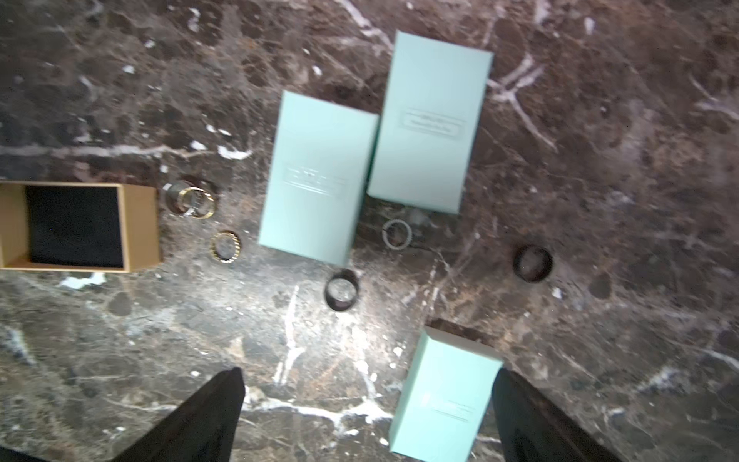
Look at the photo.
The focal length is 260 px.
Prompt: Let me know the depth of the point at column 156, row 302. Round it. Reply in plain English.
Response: In this image, the depth of the point at column 156, row 302 is roughly 18 centimeters.

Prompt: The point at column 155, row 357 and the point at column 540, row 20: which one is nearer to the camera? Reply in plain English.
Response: In the comparison between the point at column 155, row 357 and the point at column 540, row 20, the closer to the camera is the point at column 540, row 20.

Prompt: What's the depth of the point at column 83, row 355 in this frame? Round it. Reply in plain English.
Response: The depth at the point at column 83, row 355 is 19 centimeters.

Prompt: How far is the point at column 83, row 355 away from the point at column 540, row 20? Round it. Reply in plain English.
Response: Measured point to point, the point at column 83, row 355 and the point at column 540, row 20 are 37 centimeters apart.

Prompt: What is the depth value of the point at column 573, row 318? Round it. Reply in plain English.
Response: The photo places the point at column 573, row 318 at a depth of 18 centimeters.

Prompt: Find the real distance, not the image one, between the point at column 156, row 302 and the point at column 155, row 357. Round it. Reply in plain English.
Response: The distance from the point at column 156, row 302 to the point at column 155, row 357 is 4 centimeters.

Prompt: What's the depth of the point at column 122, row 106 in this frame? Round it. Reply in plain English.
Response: The point at column 122, row 106 is at a depth of 17 centimeters.

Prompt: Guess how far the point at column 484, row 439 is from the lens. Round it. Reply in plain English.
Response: Seen from the camera, the point at column 484, row 439 lies at a depth of 19 centimeters.

